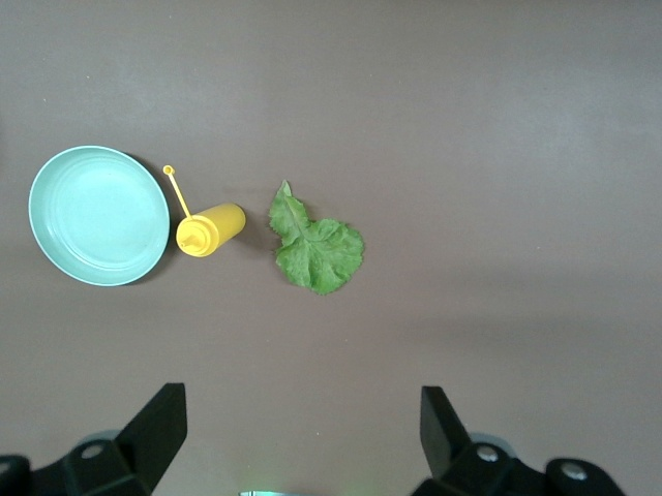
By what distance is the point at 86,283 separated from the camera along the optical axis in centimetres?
60.4

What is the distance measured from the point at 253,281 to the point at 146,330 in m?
0.189

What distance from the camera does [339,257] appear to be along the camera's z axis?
0.579 metres

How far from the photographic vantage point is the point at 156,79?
541mm

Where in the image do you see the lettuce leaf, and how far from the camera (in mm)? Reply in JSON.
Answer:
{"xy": [316, 248], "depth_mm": 573}

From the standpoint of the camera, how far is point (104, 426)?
653 millimetres

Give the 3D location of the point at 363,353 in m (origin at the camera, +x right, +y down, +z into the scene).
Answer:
(0.046, 0.160, 0.616)

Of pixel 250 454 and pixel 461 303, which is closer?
pixel 461 303

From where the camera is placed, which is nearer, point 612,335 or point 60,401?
point 612,335

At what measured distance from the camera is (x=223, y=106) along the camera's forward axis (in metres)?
0.546

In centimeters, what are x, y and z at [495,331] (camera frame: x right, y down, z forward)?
(24.5, 12.3, 60.4)

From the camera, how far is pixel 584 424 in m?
0.633

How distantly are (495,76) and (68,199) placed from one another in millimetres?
621

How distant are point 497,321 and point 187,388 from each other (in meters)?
0.493

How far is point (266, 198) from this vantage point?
0.572 meters

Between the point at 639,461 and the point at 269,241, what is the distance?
69.1 cm

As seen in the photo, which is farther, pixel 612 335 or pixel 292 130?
pixel 612 335

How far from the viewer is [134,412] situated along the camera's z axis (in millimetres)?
646
